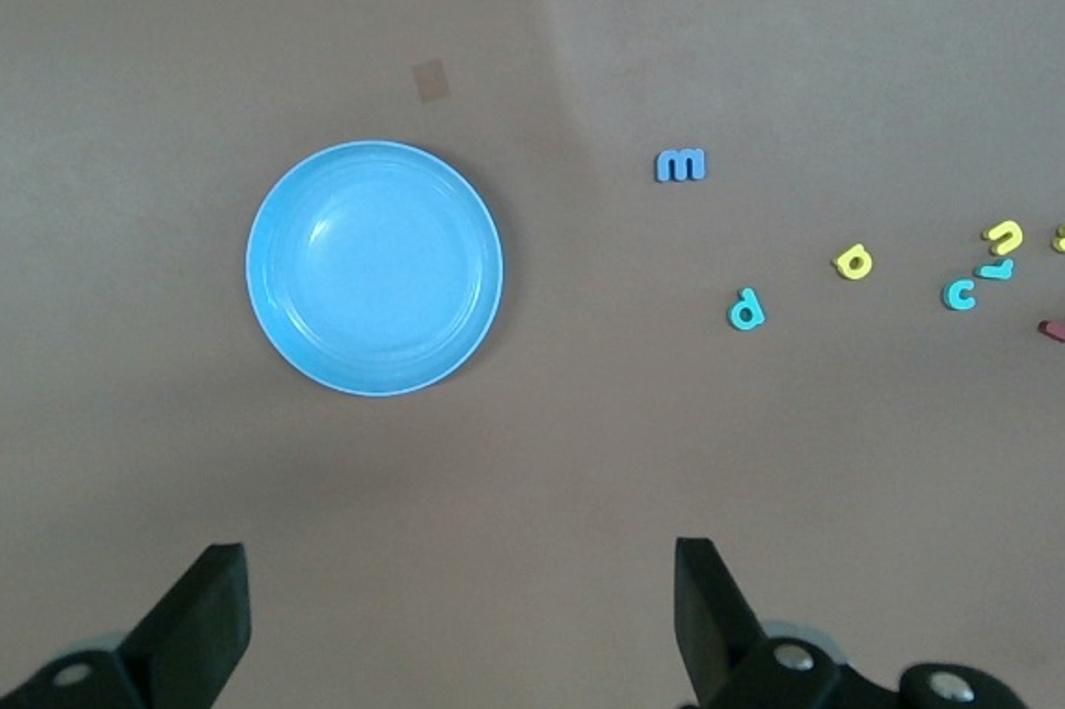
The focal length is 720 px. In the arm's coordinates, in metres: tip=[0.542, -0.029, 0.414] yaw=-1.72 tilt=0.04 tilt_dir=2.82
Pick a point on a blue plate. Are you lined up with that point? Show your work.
Blue plate: pixel (375, 244)
Where the gripper would land: (501, 295)
Offset right in the image ~ -0.100 m
Offset up in the image ~ 0.040 m
Image right, in the arm's axes = (cos(yaw), sin(yaw)) = (cos(-1.72), sin(-1.72)) = (-0.149, -0.989)
Image up, in the arm's axes = (-sin(yaw), cos(yaw)) = (0.989, -0.149)
Move = offset right * image right + offset up * image up = -0.100 * (-0.149, -0.989) + 0.040 * (0.989, -0.149) = (0.054, 0.093) m
Target = tip + move = (0.542, -0.029) + (0.054, 0.093) = (0.596, 0.064) m
Distance to move = sqrt(0.054**2 + 0.093**2) = 0.108 m
Lined up (within 0.02 m)? 0.108 >= 0.02, so no
